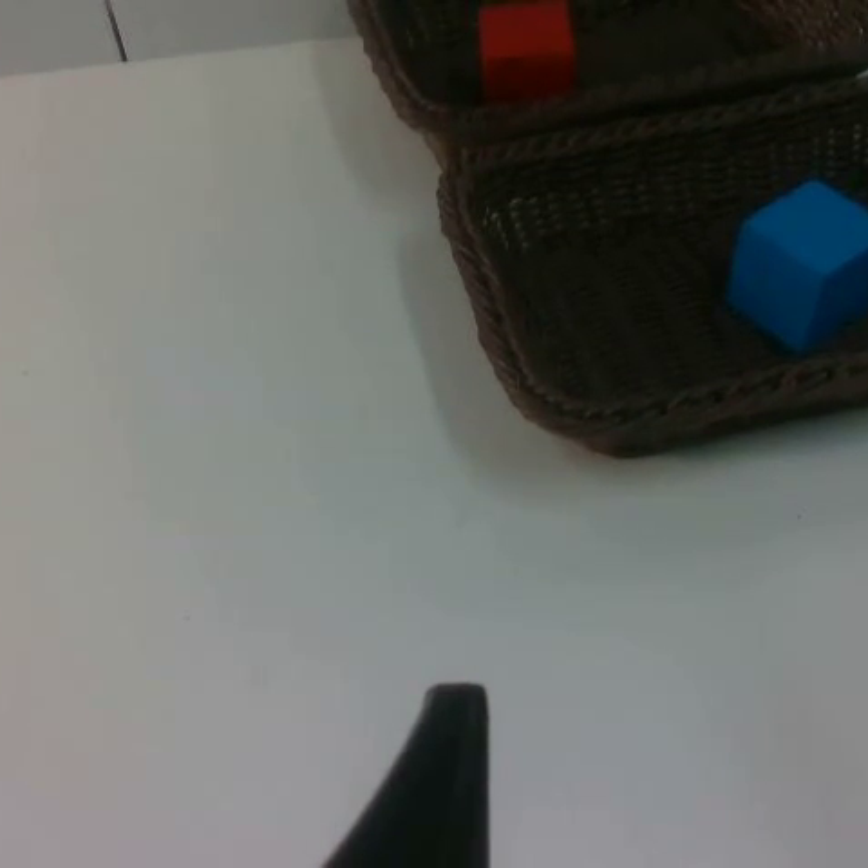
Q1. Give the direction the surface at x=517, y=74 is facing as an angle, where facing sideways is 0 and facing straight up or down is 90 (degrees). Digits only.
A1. 3

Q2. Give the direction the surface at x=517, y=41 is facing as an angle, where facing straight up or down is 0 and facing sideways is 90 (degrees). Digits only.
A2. 4

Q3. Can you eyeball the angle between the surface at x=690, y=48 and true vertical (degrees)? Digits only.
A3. 90

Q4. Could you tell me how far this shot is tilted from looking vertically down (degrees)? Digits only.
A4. 41

